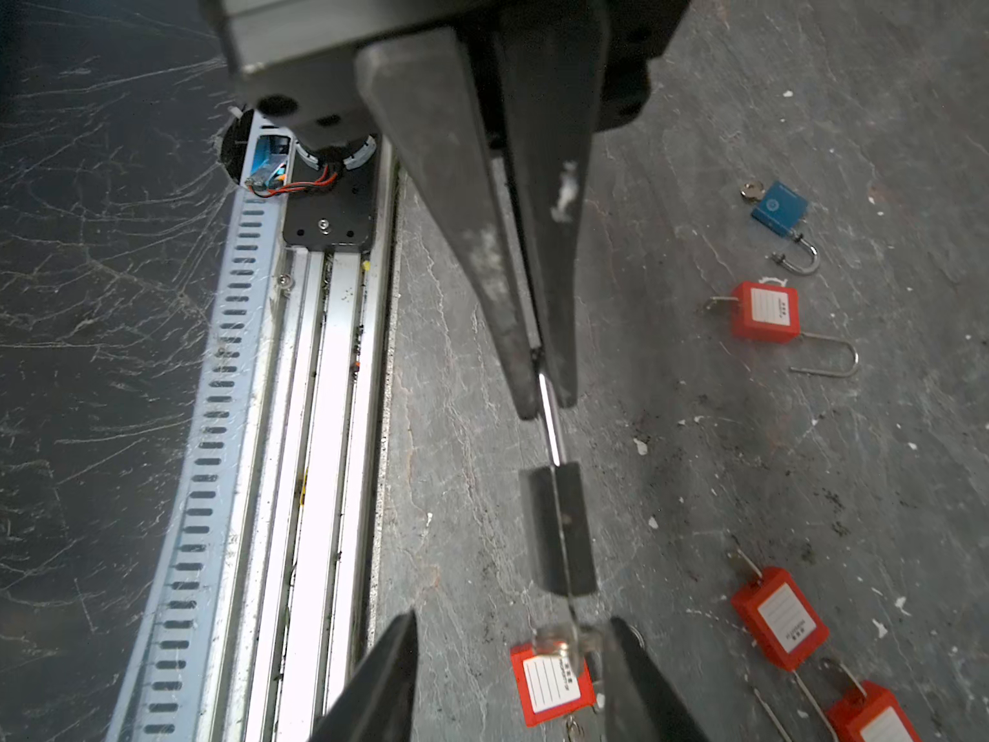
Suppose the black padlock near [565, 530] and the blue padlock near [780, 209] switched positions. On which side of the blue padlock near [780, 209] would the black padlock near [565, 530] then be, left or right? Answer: right
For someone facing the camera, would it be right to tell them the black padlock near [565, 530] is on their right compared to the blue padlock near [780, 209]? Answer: yes
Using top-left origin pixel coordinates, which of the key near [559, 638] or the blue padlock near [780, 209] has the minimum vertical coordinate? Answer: the blue padlock
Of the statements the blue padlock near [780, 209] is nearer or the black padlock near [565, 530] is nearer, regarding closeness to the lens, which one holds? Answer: the black padlock is nearer
